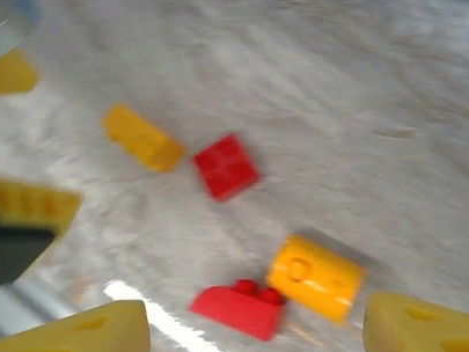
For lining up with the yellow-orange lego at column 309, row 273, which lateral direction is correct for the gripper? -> right
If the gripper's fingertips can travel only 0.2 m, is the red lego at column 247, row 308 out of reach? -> no
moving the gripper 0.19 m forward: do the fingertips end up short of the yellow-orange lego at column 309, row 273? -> no
